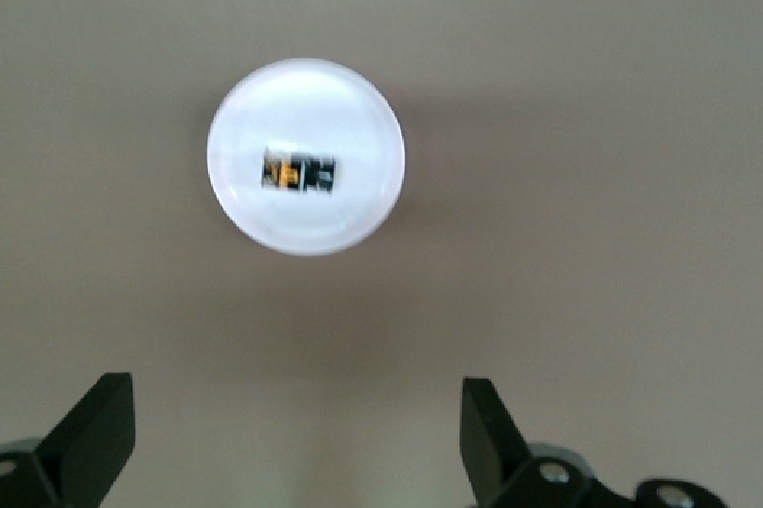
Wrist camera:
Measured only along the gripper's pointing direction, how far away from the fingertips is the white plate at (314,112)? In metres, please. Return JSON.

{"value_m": 0.370}

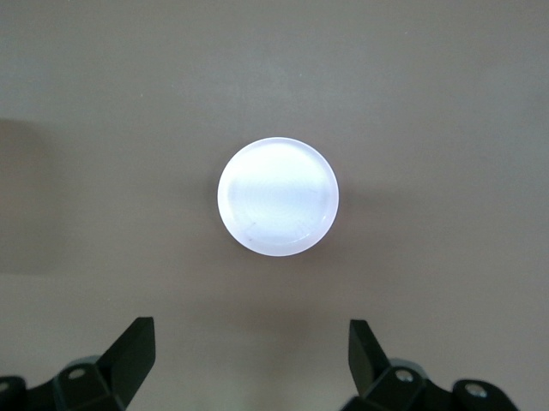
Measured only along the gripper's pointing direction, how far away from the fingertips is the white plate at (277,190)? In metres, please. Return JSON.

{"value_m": 0.356}

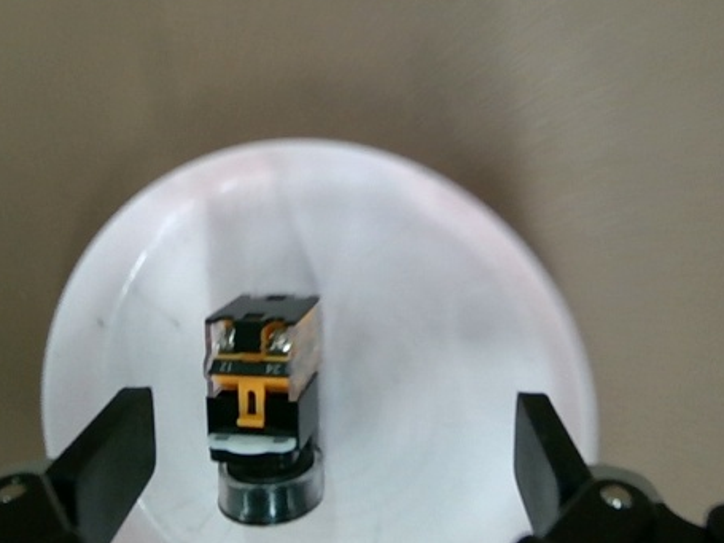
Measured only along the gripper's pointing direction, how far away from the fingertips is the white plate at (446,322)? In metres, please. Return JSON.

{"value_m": 0.040}

